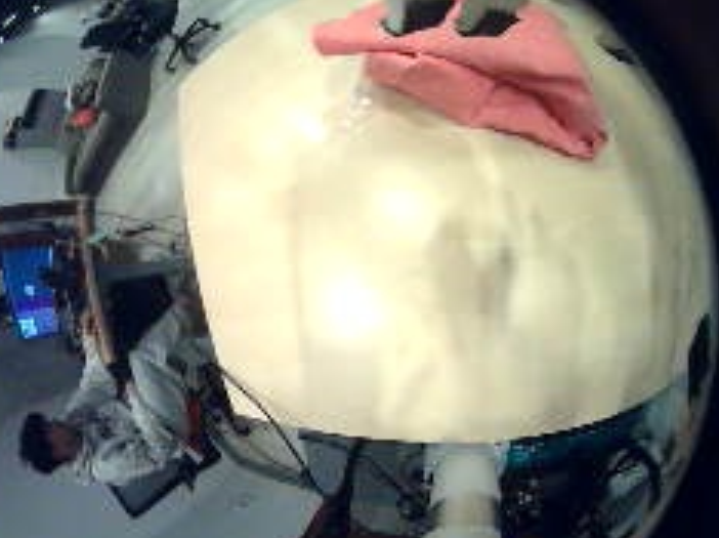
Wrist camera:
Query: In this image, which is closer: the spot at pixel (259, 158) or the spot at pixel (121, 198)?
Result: spot at pixel (259, 158)
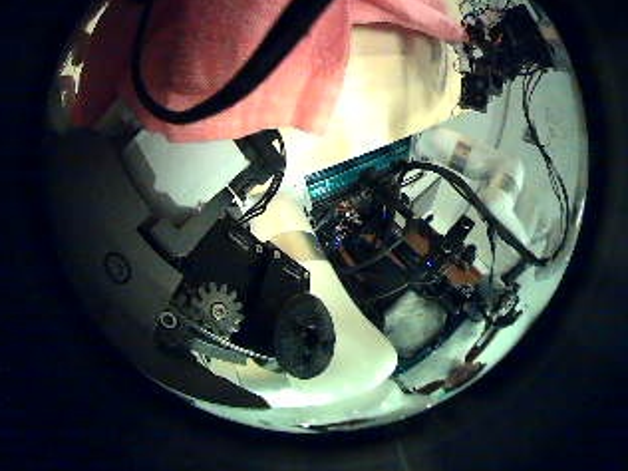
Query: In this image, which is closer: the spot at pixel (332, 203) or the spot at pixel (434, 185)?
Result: spot at pixel (332, 203)
